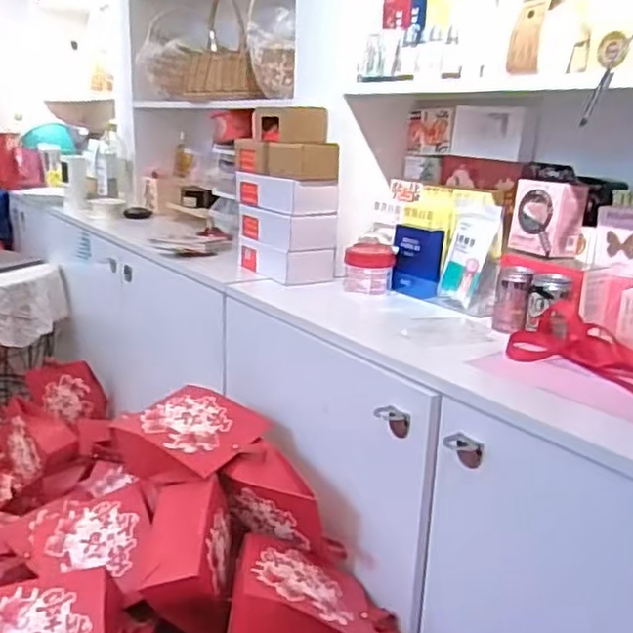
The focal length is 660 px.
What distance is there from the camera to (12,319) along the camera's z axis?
1764 millimetres

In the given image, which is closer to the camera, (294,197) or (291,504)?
(291,504)

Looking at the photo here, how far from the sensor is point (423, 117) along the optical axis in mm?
1184

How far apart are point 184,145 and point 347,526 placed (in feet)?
4.162

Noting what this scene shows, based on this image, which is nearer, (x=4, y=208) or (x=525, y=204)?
(x=525, y=204)

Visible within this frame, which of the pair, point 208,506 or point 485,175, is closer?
point 208,506

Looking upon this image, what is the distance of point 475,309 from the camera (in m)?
0.997

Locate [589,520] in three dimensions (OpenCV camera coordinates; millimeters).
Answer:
(281, 210, 679)

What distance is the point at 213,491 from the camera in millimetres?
875

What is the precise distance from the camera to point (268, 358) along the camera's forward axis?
1059mm

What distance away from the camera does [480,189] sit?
3.561 ft

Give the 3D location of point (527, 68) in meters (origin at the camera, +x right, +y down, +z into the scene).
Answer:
(0.262, -0.308, 0.821)

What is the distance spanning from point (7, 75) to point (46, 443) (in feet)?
5.842

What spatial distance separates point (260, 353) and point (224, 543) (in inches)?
12.85

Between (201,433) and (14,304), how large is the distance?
3.466 ft

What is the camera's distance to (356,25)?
3.673ft

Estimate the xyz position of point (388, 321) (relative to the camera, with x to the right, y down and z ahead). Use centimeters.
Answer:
(11.6, 0.9, 106.5)

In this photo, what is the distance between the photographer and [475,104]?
110.6cm

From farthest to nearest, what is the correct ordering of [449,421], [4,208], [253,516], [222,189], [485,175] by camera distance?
1. [4,208]
2. [222,189]
3. [485,175]
4. [253,516]
5. [449,421]

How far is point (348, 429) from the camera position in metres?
0.894

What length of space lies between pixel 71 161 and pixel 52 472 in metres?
0.950

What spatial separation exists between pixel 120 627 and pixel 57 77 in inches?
90.08

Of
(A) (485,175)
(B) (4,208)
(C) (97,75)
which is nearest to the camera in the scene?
(A) (485,175)
